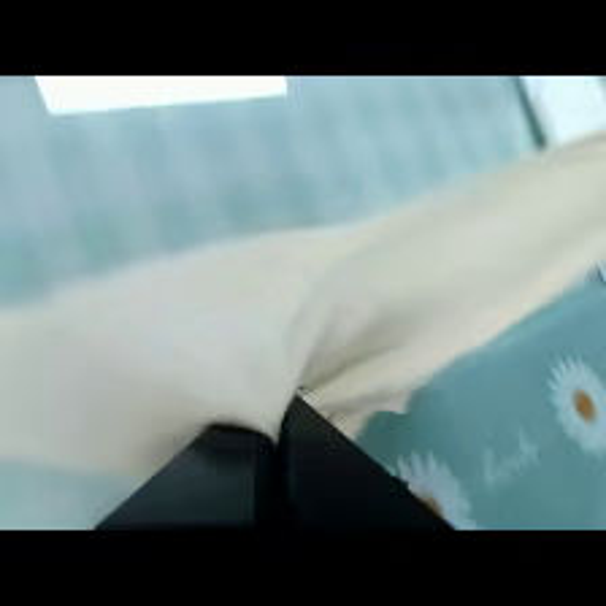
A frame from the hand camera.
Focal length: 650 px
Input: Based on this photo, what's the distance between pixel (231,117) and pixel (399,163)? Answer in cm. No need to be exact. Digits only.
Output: 23
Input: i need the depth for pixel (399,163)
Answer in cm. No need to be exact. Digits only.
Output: 80
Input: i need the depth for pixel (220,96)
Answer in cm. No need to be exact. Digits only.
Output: 69
